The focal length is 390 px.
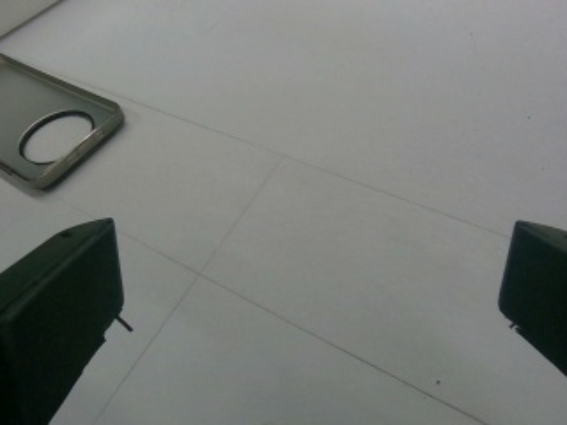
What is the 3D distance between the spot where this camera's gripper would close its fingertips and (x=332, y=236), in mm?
102

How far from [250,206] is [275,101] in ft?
0.298

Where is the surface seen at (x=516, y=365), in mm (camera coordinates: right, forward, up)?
(102, 170, -67)

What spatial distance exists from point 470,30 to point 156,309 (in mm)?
309

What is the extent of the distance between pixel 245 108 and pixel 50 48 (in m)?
0.203

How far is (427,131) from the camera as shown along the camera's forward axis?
250mm

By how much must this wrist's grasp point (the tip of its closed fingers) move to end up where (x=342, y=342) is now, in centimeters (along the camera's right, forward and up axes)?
(2.2, 6.8, -5.4)

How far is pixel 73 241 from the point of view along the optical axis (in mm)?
76

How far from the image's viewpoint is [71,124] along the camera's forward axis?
277 millimetres

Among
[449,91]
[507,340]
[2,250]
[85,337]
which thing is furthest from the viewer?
[449,91]

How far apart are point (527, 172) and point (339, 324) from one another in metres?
0.145

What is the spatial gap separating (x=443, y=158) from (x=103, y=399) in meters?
0.225

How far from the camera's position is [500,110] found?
0.256 m

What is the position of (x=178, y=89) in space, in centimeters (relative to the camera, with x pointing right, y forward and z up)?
(-8.1, 29.1, 9.4)

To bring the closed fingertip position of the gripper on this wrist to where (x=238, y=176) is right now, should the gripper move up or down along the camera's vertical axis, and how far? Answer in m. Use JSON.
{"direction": "up", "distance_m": 0.029}

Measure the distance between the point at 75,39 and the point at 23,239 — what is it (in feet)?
0.686

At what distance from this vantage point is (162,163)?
0.250m

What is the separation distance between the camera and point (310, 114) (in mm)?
266

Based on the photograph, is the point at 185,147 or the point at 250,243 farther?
the point at 185,147

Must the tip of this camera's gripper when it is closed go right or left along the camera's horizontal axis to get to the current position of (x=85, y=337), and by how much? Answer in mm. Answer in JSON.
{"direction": "left", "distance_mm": 45}

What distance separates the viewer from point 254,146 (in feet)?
0.830

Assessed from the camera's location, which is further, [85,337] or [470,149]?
[470,149]

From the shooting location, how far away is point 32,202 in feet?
0.782

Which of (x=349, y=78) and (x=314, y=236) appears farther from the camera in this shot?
(x=349, y=78)

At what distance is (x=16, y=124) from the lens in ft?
0.920

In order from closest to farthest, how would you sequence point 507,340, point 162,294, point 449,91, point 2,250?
point 507,340
point 162,294
point 2,250
point 449,91

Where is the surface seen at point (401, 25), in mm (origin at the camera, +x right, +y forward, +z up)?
(97, 318, 154)
